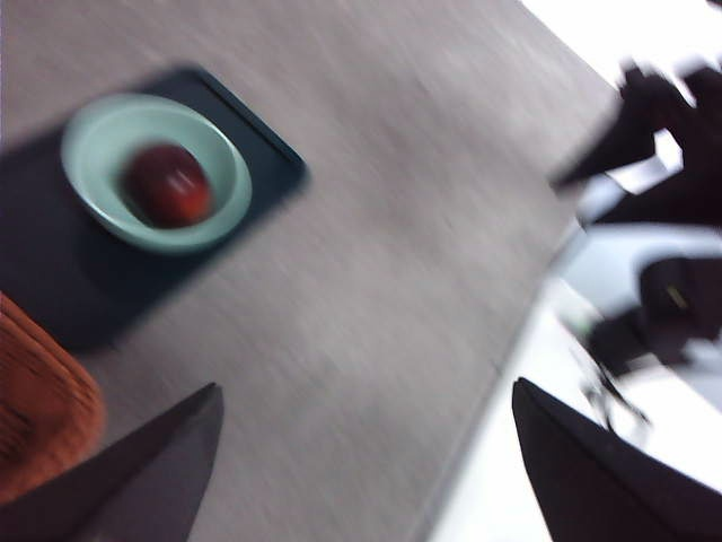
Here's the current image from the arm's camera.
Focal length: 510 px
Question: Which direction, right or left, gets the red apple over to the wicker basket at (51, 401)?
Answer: left

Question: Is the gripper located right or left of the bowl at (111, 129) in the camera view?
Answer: right

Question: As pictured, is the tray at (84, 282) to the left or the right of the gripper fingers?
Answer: left

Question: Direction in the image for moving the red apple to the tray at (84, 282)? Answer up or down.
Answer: down

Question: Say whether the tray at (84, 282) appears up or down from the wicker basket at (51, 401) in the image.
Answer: up

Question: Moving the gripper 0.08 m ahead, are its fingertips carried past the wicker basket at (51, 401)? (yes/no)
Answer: no

